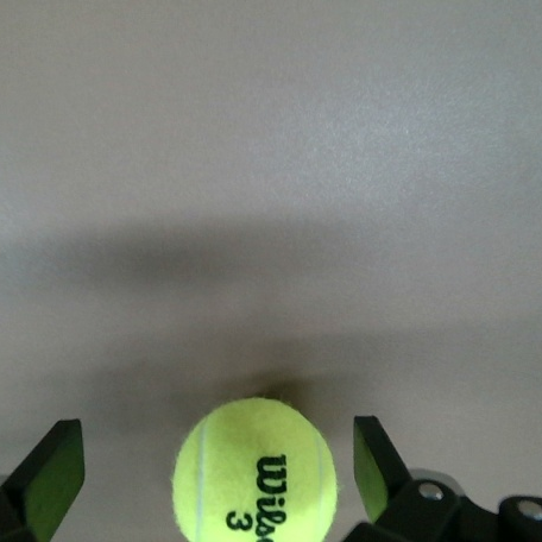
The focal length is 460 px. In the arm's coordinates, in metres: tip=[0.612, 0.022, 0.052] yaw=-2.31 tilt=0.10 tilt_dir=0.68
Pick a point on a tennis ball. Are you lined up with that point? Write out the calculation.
Tennis ball: pixel (253, 470)
Where the gripper would land: (224, 407)
Gap right in the image ≈ 0.012 m
Gap up in the image ≈ -0.016 m
Image right, in the arm's axes = (cos(yaw), sin(yaw)) = (cos(-2.31), sin(-2.31)) = (-0.674, -0.739)
Image up, in the arm's axes = (-sin(yaw), cos(yaw)) = (0.739, -0.674)
Move = gap right × image right + gap up × image up = 0.012 × (-0.674, -0.739) + (-0.016) × (0.739, -0.674) = (-0.020, 0.002) m
Target = tip + move = (0.612, 0.022) + (-0.020, 0.002) = (0.592, 0.024) m
Length of the move = √((-0.020)² + 0.002²) = 0.02010 m
Lined up (within 0.02 m)? 0.02010 ≥ 0.02, so no
